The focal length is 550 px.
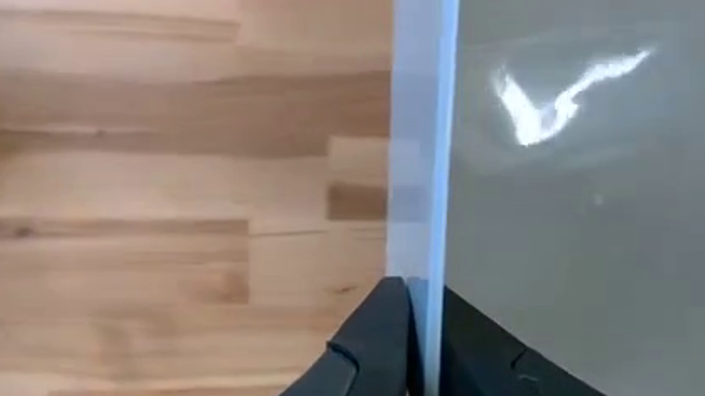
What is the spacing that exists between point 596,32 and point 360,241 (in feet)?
0.510

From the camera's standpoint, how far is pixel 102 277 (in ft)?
0.936

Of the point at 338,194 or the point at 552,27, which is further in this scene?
the point at 338,194

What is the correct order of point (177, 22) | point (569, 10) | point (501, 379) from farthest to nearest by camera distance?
point (177, 22) > point (569, 10) > point (501, 379)

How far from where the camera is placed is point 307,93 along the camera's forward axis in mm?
293

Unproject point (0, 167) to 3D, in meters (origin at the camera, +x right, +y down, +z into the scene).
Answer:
(-0.174, -0.015, 0.275)

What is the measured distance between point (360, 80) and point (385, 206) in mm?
70

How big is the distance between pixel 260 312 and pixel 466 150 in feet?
0.474

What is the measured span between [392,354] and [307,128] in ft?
0.761

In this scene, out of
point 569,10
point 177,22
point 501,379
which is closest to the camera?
point 501,379

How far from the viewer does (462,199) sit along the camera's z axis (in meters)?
0.233

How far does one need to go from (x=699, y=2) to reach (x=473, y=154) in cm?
12.2

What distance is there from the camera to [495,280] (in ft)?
0.775

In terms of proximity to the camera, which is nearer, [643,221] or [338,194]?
[643,221]

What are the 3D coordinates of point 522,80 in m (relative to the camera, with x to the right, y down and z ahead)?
(0.072, -0.050, 0.231)

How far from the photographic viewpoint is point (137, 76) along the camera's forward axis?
281mm

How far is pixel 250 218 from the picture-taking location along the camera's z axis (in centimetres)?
29.4

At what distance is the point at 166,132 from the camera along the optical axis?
284mm

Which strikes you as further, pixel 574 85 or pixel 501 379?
pixel 574 85

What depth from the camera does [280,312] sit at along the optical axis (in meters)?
0.300

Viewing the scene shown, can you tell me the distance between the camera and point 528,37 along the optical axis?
0.230m

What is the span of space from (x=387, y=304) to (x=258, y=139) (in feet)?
0.702

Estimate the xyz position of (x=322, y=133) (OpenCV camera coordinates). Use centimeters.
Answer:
(-1.6, -3.4, 29.6)
